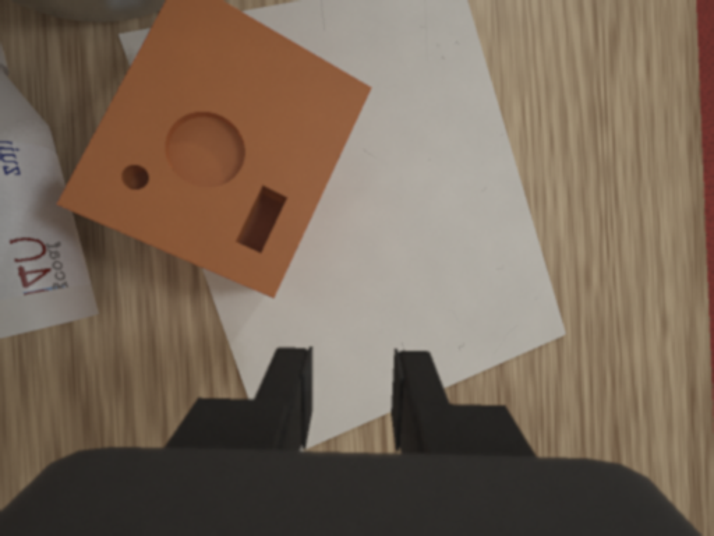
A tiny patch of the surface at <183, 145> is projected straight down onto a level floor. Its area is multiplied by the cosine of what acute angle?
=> 0 degrees
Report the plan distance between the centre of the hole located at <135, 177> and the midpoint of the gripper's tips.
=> 10.1 cm
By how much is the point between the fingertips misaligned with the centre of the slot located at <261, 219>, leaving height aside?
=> 6.2 cm
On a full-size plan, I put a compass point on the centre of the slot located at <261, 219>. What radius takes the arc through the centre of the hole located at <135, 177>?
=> 4.7 cm
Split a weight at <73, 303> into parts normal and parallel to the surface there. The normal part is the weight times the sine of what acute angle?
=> 28 degrees
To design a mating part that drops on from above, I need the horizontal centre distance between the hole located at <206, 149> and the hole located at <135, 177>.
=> 2.7 cm
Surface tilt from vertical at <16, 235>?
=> 61 degrees
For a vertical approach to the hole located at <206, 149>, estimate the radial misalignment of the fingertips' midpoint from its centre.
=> 9.5 cm
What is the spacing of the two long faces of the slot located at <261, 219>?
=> 1.1 cm
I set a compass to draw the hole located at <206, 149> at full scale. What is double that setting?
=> 2.9 cm
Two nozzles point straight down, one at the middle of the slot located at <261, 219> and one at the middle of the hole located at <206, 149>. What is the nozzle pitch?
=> 3.3 cm
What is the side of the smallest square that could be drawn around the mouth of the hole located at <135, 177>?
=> 0.9 cm
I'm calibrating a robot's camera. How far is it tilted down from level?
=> 77 degrees
